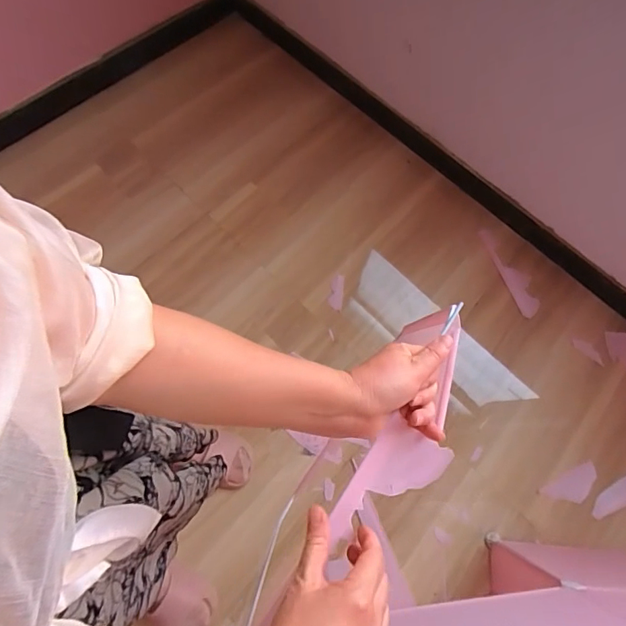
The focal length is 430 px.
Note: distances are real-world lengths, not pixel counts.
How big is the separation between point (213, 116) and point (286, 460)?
110.2cm

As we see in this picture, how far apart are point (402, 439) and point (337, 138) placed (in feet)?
3.929

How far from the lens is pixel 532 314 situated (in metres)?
1.285

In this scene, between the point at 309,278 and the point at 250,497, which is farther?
the point at 309,278

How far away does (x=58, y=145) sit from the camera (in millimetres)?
1401

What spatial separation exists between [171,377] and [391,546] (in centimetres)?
98.5

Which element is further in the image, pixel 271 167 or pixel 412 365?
pixel 271 167

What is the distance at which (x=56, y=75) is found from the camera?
1.407 meters

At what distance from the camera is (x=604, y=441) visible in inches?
47.16

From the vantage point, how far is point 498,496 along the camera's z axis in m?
1.155

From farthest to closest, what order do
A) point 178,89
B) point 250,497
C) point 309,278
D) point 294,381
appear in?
1. point 178,89
2. point 309,278
3. point 250,497
4. point 294,381

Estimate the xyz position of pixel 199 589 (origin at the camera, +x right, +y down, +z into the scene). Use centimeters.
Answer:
(-24.1, 58.8, 106.9)

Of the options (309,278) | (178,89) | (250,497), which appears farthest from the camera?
(178,89)

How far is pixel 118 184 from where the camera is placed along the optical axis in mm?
1350

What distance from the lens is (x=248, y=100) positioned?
140.4 cm

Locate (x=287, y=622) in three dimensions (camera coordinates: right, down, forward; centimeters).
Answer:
(-1.4, 19.3, 31.1)

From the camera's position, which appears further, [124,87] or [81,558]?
[124,87]

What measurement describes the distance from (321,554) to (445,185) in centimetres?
122.3

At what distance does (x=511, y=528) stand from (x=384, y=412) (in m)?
1.000

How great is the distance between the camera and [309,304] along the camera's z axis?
1.273 m

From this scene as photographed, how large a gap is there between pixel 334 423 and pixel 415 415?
7.1cm

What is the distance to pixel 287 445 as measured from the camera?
1164 millimetres

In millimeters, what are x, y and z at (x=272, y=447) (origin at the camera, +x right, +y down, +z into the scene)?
(-96, 329, 1165)
